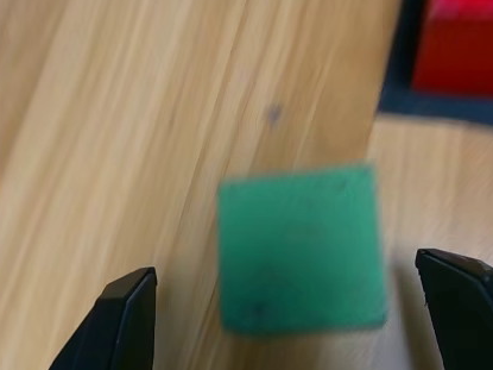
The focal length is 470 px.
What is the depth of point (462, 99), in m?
0.157
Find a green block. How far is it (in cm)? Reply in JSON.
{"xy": [299, 242], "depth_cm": 12.2}
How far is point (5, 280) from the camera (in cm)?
18.1
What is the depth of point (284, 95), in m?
0.172
